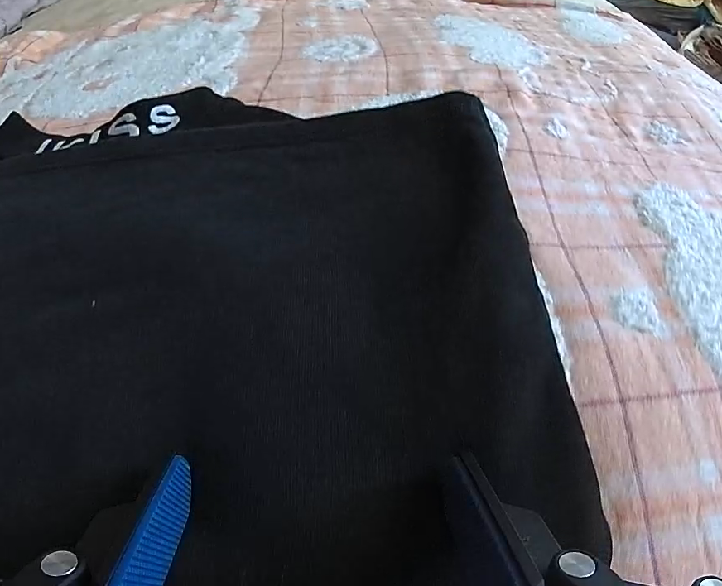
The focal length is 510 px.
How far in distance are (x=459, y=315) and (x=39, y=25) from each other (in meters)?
0.826

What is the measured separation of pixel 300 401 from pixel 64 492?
0.228 ft

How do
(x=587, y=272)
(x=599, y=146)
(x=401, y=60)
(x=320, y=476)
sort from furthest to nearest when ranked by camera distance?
(x=401, y=60), (x=599, y=146), (x=587, y=272), (x=320, y=476)

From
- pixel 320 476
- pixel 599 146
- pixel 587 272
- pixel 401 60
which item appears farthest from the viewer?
pixel 401 60

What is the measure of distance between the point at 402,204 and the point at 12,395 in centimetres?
14.8

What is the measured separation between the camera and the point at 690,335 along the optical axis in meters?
0.169

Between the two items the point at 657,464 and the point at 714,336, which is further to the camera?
the point at 714,336

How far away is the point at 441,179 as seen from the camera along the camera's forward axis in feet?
0.637

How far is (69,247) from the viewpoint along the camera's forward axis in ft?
0.556

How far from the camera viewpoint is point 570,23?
1.545ft

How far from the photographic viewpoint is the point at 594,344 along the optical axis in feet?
0.539

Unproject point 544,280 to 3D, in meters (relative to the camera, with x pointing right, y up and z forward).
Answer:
(0.071, 0.005, 0.187)

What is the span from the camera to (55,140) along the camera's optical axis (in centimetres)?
25.5

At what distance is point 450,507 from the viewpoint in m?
0.106

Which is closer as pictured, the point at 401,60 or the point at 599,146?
the point at 599,146

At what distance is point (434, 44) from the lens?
38.4 centimetres

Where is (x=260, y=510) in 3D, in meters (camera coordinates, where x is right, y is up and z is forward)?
(-0.024, -0.053, 0.114)

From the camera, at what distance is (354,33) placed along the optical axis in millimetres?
407

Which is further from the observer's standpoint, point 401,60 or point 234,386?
point 401,60

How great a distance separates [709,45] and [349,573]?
156.5 centimetres

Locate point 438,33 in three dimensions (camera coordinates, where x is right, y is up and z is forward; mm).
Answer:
(72, 231, 408)

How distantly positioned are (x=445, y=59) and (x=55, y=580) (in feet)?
1.271

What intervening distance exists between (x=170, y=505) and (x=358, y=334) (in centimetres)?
7.1
